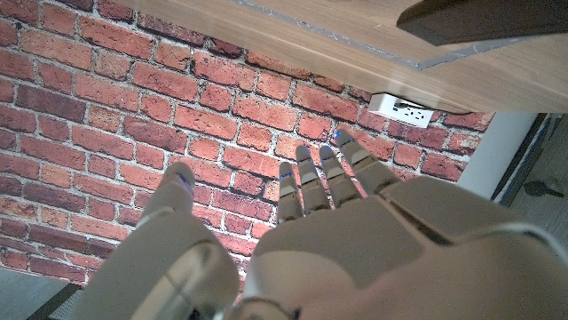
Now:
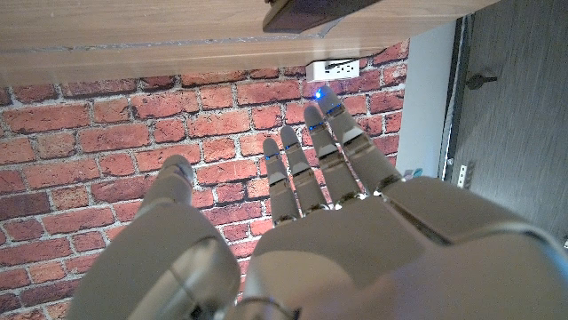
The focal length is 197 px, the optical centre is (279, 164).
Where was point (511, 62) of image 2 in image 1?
out of view
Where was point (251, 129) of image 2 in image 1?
[294, 131]
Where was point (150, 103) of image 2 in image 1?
[209, 64]
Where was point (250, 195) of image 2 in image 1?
[266, 195]
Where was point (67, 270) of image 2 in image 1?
[73, 183]
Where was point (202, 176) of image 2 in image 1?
[228, 155]
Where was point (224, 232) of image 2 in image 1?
[226, 219]
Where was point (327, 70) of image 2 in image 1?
[395, 107]
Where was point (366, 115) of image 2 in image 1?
[415, 171]
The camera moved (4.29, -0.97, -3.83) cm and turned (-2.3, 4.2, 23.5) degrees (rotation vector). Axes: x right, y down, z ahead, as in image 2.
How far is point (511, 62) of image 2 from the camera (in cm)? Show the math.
Match in image 1: out of view, so can't triangulate
Estimated depth ≈ 110.1 cm
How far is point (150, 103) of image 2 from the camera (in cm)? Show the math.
Match in image 1: (209, 64)
Lens distortion: small, but non-square pixels can throw off triangulation
Estimated depth ≈ 54.1 cm
